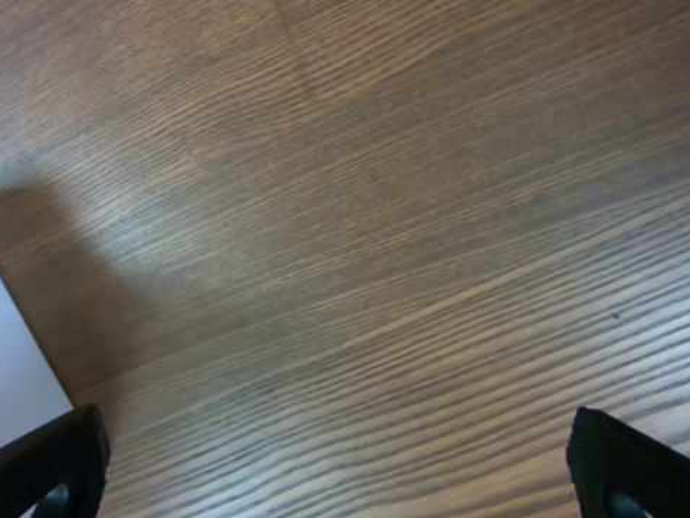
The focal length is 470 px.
Q: How far off is the surface at (513, 133) from whoever took this picture? Report lengths in cm. Format: JSON
A: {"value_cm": 24}
Q: Guess how far the surface at (45, 161) is from the lens. Report lengths in cm. Format: JSON
A: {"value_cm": 26}
Q: What's the distance from my viewpoint to the surface at (236, 369)? Report lengths in cm. Format: JSON
A: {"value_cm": 27}
Q: In the actual world, the surface at (513, 133) is how far from the surface at (465, 242)? Report lengths in cm. Format: JSON
A: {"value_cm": 6}
